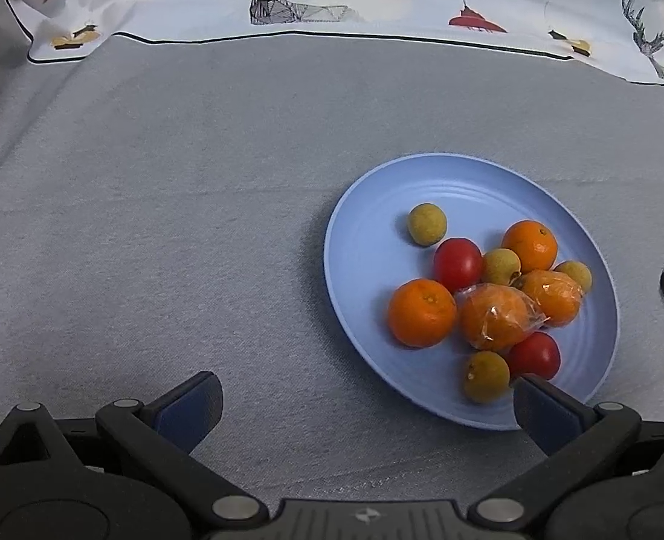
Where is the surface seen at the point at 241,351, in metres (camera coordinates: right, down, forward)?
(-0.050, 0.044, 0.241)

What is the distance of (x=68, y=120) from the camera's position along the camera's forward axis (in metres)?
0.32

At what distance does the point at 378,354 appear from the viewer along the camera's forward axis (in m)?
0.24

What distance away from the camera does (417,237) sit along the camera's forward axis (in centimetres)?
28.6

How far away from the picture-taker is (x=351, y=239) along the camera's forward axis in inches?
10.96

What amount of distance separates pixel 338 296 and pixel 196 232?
0.342ft

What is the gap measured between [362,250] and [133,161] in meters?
0.18

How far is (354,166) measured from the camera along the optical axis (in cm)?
32.9

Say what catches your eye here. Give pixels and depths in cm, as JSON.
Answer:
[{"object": "light blue plate", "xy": [371, 203], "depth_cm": 29.4}, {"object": "grey cloth", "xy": [172, 227], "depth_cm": 28.0}]

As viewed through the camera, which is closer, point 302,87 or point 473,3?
point 302,87

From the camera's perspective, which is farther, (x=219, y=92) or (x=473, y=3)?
(x=473, y=3)

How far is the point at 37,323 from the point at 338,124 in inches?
10.51

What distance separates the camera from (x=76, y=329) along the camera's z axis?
0.23m

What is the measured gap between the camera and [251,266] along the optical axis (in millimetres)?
272

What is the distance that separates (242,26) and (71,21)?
223 mm

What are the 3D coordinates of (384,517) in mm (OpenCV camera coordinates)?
(7, 37, 59)

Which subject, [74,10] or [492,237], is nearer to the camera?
[492,237]

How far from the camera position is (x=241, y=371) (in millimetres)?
235
